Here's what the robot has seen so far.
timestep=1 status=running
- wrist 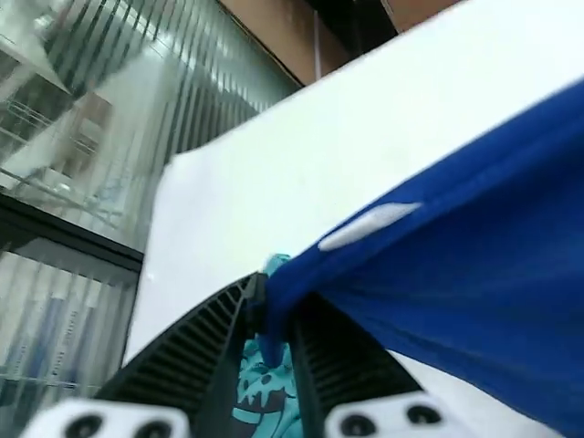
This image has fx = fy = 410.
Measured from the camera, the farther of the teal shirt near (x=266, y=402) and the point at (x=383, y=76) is the point at (x=383, y=76).
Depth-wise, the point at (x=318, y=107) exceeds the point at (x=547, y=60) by 16 cm.
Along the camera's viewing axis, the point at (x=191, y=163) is 67 cm out.
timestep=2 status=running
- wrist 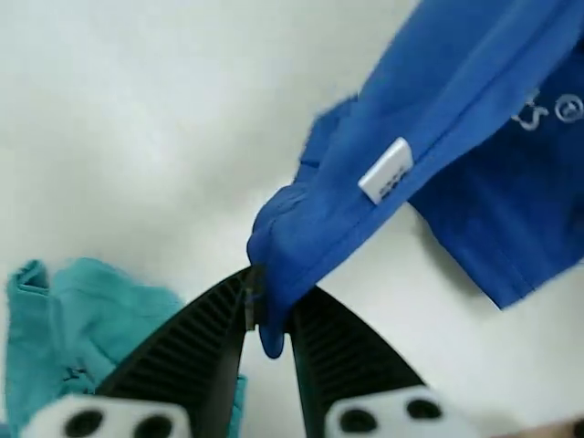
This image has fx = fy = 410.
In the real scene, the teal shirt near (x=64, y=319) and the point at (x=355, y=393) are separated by 22 cm, point to point.
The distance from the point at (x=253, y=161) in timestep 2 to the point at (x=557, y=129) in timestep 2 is 16 cm.
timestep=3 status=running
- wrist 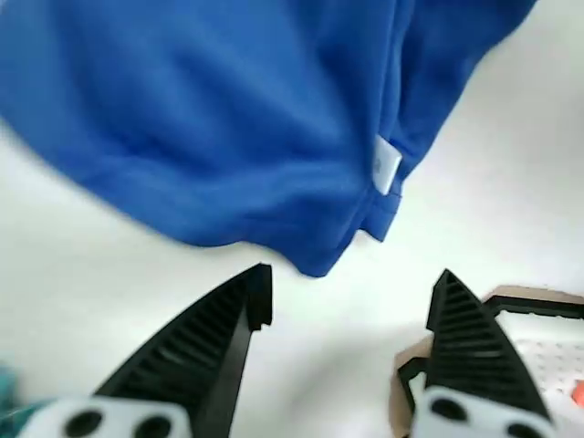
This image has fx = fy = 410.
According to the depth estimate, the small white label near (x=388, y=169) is 15 cm from the camera.
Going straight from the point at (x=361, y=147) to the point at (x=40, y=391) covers 20 cm.
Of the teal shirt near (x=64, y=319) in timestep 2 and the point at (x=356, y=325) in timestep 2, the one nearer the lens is the point at (x=356, y=325) in timestep 2.
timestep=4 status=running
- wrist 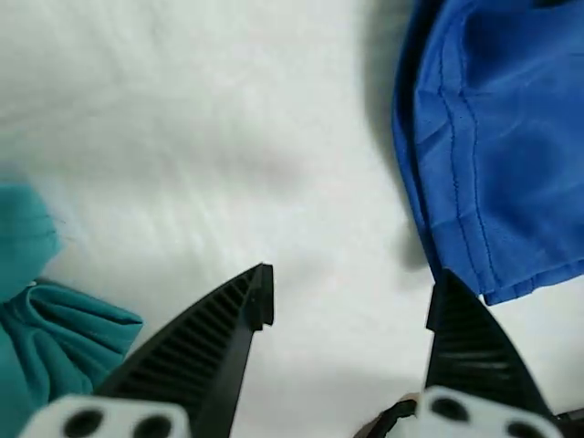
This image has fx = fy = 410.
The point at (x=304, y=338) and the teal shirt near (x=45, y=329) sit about 11 cm from each other.
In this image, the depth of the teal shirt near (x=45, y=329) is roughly 16 cm.
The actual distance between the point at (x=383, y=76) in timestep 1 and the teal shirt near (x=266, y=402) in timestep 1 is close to 39 cm.
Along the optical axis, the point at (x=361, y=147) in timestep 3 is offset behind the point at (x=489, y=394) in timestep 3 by 8 cm.
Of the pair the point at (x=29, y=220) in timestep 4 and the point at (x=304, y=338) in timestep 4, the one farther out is the point at (x=304, y=338) in timestep 4.
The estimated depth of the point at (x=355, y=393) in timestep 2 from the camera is 8 cm.
